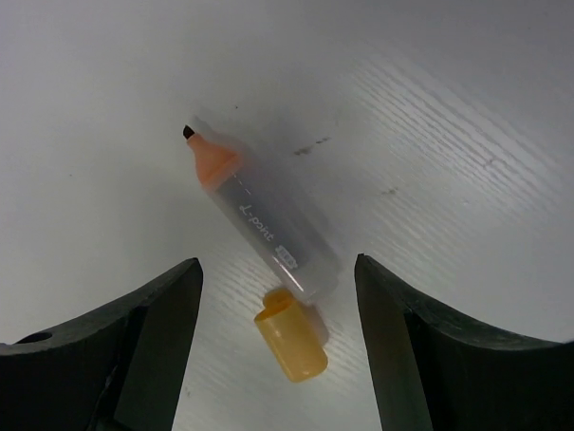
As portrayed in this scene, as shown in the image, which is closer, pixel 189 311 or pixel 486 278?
pixel 189 311

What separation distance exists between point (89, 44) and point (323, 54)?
0.11 metres

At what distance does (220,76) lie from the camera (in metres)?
0.17

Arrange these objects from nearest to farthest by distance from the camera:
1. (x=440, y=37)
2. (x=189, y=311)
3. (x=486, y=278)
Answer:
(x=189, y=311) < (x=440, y=37) < (x=486, y=278)

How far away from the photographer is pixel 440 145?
6.46 inches

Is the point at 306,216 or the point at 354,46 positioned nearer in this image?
the point at 354,46

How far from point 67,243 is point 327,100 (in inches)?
6.28

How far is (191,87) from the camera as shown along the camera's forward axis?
0.17 metres

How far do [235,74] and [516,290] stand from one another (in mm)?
165

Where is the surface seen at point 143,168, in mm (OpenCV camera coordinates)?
(-72, -24, 189)

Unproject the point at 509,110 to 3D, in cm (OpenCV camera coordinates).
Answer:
(9.4, -4.4, 15.6)

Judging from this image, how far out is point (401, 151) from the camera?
6.58 inches

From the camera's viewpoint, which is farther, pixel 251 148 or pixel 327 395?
pixel 327 395

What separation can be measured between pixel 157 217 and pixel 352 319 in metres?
0.11

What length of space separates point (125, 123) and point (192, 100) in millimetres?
37

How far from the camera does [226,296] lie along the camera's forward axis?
200 millimetres

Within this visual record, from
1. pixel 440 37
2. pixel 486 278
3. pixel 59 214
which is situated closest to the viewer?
pixel 440 37

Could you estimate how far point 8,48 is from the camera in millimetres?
184

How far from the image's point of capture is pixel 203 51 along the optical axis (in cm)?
17.0

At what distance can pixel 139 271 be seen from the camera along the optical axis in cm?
20.4

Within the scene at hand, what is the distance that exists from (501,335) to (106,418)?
0.08m

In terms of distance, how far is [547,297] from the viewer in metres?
0.17

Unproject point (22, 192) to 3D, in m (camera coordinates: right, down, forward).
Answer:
(-0.144, -0.013, 0.203)
